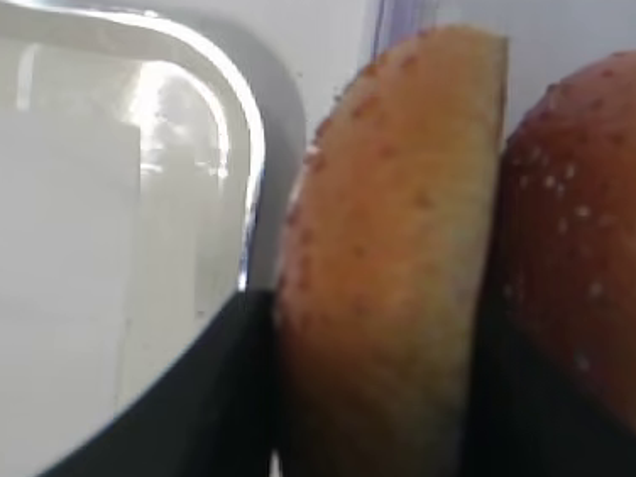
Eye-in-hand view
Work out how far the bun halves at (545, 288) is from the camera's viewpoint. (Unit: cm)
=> Its depth is about 13 cm.
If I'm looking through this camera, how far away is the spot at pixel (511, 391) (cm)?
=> Maybe 9 cm.
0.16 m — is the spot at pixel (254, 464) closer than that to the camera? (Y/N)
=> Y.
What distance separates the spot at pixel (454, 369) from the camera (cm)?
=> I'd say 10 cm.
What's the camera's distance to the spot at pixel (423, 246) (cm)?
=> That's 9 cm.
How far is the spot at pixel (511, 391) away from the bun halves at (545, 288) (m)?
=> Straight line: 0.04 m.
